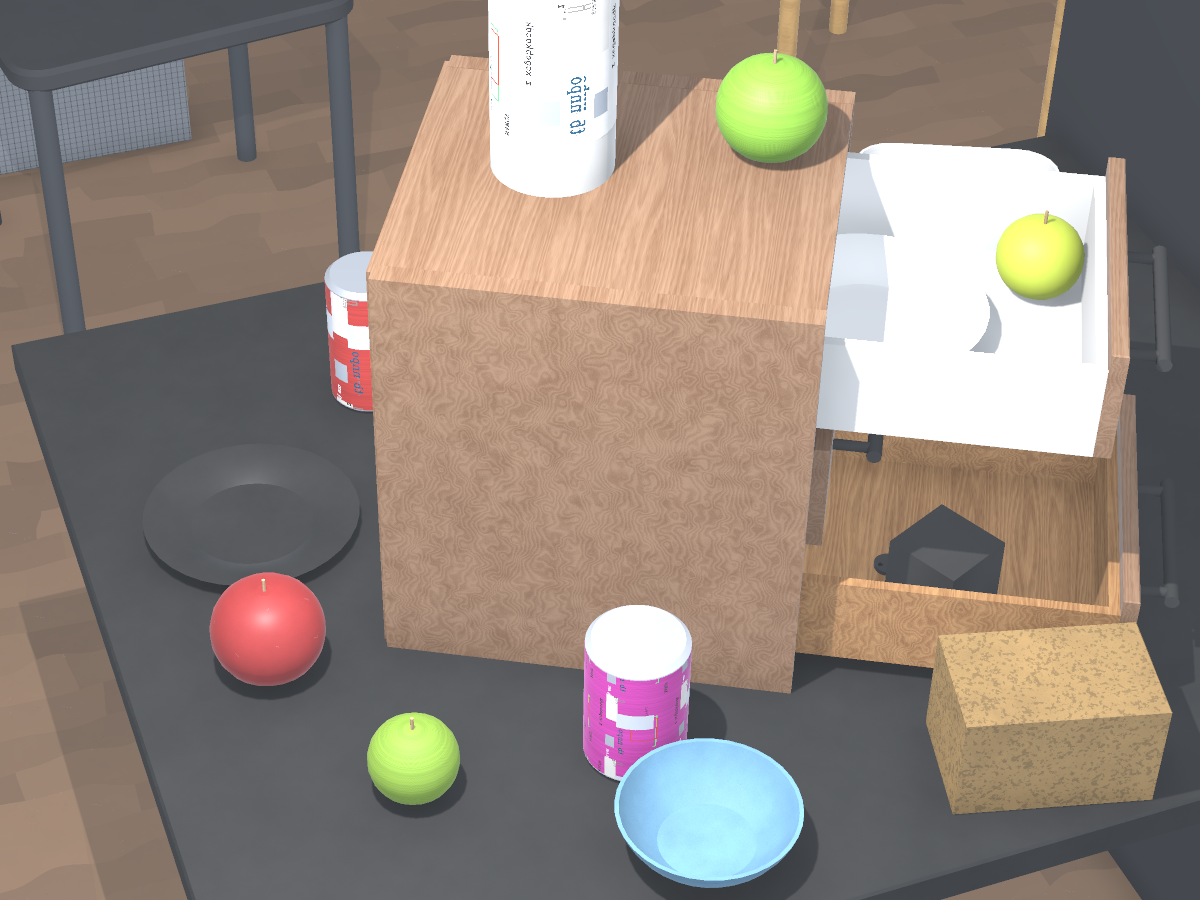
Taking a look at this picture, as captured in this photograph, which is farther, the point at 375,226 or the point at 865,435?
the point at 375,226

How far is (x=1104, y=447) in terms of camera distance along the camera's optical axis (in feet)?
5.557

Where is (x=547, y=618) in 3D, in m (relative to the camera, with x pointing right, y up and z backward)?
(-0.038, -0.123, -1.836)

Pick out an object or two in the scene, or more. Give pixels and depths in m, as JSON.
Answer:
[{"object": "box", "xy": [1046, 717], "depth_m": 1.711}, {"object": "bowl", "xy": [709, 812], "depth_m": 1.753}]

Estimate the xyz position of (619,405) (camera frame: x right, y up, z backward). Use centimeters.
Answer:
(1.3, 3.0, -170.0)

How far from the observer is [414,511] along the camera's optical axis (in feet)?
5.868

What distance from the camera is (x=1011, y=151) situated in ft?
7.730

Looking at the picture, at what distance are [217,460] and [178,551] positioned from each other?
0.357ft

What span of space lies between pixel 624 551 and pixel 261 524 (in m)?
0.342

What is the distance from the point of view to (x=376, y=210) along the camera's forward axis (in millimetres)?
3553

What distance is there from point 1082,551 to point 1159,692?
23.2 centimetres

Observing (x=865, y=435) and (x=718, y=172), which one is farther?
(x=865, y=435)

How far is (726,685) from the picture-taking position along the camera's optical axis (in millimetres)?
1853

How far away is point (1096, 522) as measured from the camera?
195.2 cm

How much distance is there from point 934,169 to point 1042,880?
1045 millimetres

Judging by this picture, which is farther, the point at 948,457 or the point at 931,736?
the point at 948,457

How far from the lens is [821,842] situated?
173.9cm

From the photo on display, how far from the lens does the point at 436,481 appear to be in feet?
5.799
